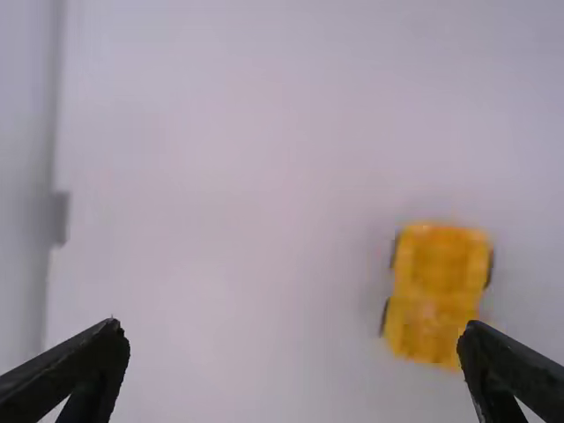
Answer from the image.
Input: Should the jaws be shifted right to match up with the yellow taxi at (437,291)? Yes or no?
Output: yes
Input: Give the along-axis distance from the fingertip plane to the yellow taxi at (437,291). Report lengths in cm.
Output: about 10.8 cm
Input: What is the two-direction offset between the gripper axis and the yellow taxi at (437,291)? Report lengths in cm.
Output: right: 9.6 cm, down: 7.0 cm
